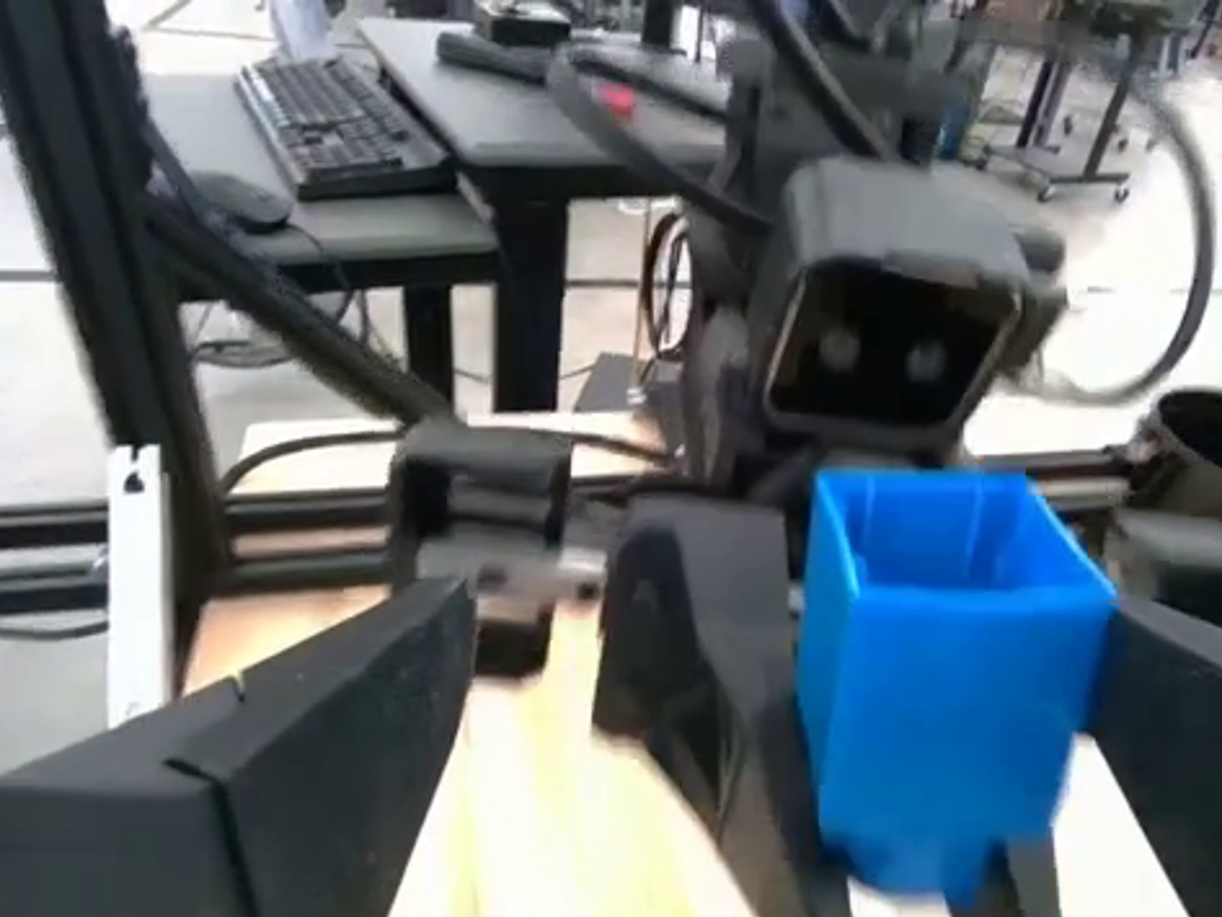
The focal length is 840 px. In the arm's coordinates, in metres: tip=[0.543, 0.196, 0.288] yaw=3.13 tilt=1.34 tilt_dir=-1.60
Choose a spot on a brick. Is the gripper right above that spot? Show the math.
Brick: at (949, 641)
Spot straight below the gripper: (741, 779)
Offset right in the picture ≈ 0.020 m
Offset up in the picture ≈ -0.007 m, after correcting for the viewing angle (in raw pixels, the point is above the landing spot)
Picture right, in the arm's axes = (cos(yaw), sin(yaw)) = (cos(3.13), sin(3.13)) = (-1.000, 0.012)
Picture up, in the arm's axes = (-sin(yaw), cos(yaw)) = (-0.012, -1.000)
Move = offset right · picture right + offset up · picture up = 0.020 · (-1.000, 0.012) + (-0.007) · (-0.012, -1.000) = (-0.020, 0.007) m
New position = tip + move = (0.543, 0.196) + (-0.020, 0.007) = (0.523, 0.203) m
Distance to move = √((-0.020)² + 0.007²) = 0.021 m
Lined up (within 0.02 m)? 0.021 ≥ 0.02, so no
